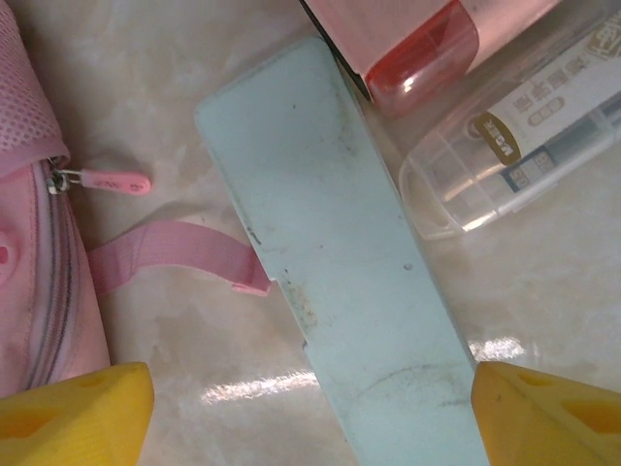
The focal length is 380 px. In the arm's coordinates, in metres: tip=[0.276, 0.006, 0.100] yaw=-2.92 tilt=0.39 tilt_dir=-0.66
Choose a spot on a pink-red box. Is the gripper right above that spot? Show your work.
Pink-red box: at (417, 40)
Where the gripper would land: (352, 299)
Offset right in the image: about 0.022 m
Offset up in the image: about 0.088 m
Image right, in the arm's axes = (cos(yaw), sin(yaw)) = (cos(-2.92), sin(-2.92)) = (-0.976, -0.220)
Image up, in the arm's axes = (-sin(yaw), cos(yaw)) = (0.220, -0.976)
Move = offset right * image right + offset up * image up = 0.022 * (-0.976, -0.220) + 0.088 * (0.220, -0.976) = (-0.002, -0.091) m
New position = tip + move = (0.276, 0.006) + (-0.002, -0.091) = (0.274, -0.085) m
Distance to move = sqrt((-0.002)^2 + (-0.091)^2) = 0.091 m
Lined up (within 0.02 m)? 0.091 >= 0.02, so no
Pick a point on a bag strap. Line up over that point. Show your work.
Bag strap: at (176, 254)
Where the gripper would land: (352, 299)
Offset right in the image: about -0.097 m
Offset up in the image: about 0.011 m
Image right, in the arm's axes = (cos(yaw), sin(yaw)) = (cos(-2.92), sin(-2.92)) = (-0.976, -0.220)
Image up, in the arm's axes = (-sin(yaw), cos(yaw)) = (0.220, -0.976)
Move = offset right * image right + offset up * image up = -0.097 * (-0.976, -0.220) + 0.011 * (0.220, -0.976) = (0.097, 0.011) m
New position = tip + move = (0.276, 0.006) + (0.097, 0.011) = (0.373, 0.017) m
Distance to move = sqrt(0.097^2 + 0.011^2) = 0.098 m
Lined up already (within 0.02 m)? 0.098 >= 0.02, so no
